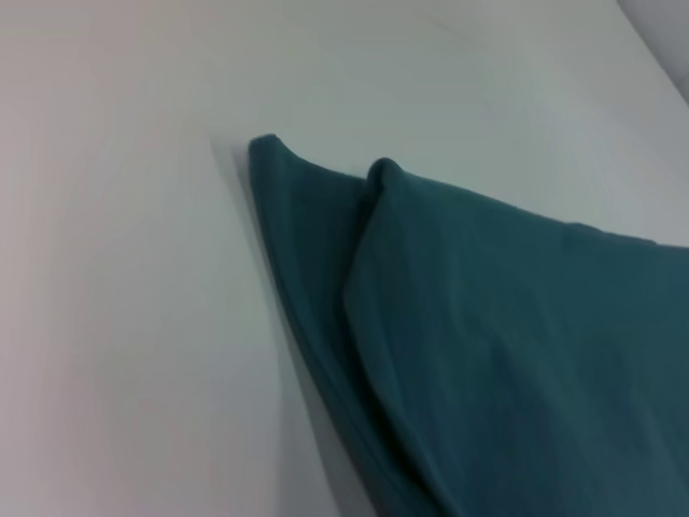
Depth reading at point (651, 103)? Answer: 82.1 cm
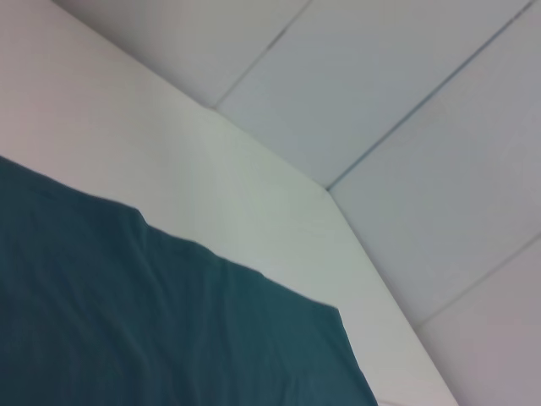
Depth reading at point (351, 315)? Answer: 78.7 cm
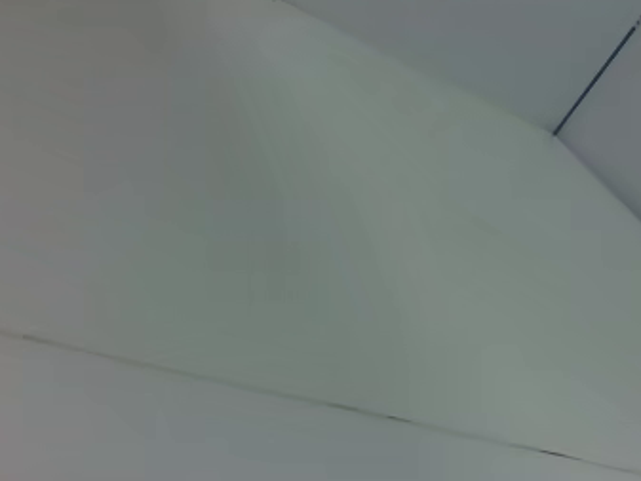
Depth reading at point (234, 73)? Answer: 79.8 cm
